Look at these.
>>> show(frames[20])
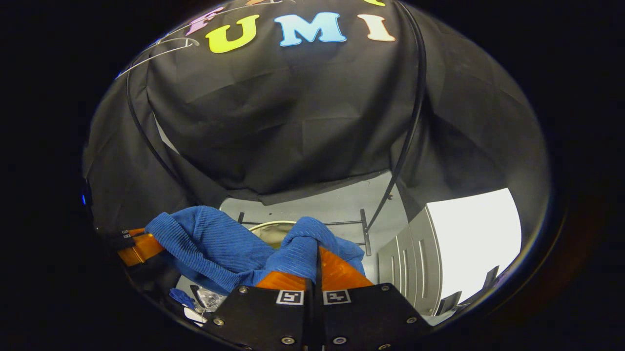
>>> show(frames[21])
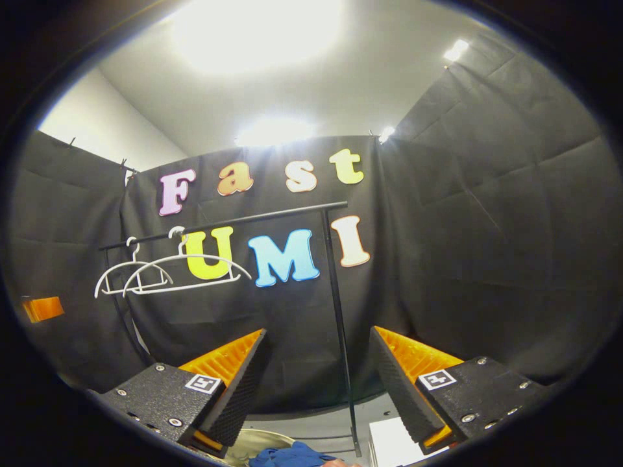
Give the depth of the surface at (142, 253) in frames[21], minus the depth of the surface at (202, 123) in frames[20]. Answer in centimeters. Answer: 31.3 centimeters
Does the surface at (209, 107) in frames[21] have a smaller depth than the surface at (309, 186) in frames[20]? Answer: nope
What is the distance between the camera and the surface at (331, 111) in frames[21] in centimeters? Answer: ~234.5 centimeters
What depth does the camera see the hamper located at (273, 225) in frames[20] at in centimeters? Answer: ~45.4 centimeters
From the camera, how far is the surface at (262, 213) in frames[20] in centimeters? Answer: ~106.2 centimeters
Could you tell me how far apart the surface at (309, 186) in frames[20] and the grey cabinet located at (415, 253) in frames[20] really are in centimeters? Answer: ~87.0 centimeters
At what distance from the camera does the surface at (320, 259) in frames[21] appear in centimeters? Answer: ~109.6 centimeters
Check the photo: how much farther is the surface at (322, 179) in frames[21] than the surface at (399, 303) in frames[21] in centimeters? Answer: ~18.3 centimeters
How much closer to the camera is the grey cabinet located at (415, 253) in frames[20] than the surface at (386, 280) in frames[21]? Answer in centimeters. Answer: 74.0 centimeters
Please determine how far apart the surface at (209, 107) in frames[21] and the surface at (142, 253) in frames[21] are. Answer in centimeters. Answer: ~207.4 centimeters
